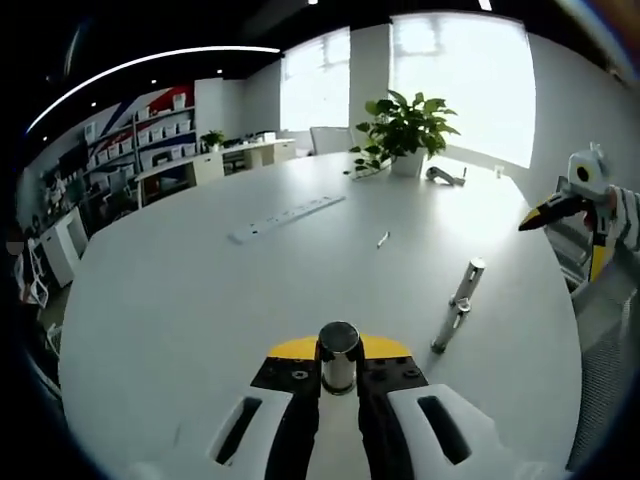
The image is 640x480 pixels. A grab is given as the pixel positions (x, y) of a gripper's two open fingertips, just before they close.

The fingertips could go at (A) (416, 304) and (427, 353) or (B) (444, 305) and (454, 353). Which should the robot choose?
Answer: B

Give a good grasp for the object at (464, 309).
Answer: [[434, 329], [465, 325]]

